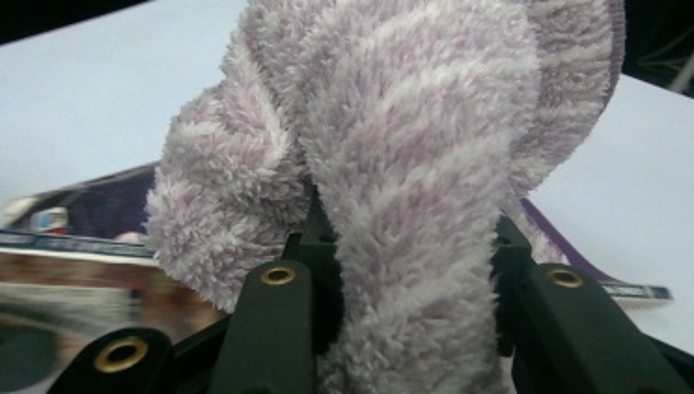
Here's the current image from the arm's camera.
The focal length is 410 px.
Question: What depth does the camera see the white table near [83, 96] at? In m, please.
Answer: 0.300 m

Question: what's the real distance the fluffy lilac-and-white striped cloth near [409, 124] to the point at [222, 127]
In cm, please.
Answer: 4.2 cm

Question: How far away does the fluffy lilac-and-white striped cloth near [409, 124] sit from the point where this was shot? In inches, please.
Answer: 2.6 in

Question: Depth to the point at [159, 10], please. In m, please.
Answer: 0.401 m

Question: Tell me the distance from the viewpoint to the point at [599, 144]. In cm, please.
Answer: 26.6 cm

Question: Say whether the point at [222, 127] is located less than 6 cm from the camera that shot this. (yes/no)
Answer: no

